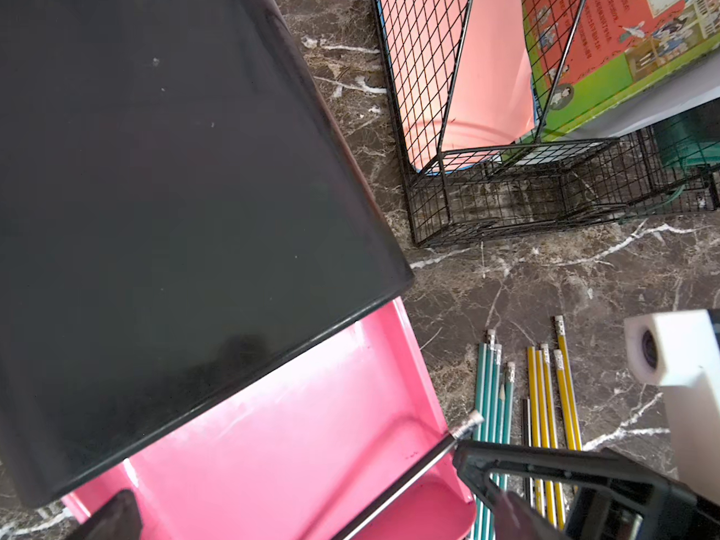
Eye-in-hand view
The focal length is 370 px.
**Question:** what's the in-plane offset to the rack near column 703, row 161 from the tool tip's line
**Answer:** Right by 311 mm, then up by 49 mm

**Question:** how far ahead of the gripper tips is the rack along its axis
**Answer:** 250 mm

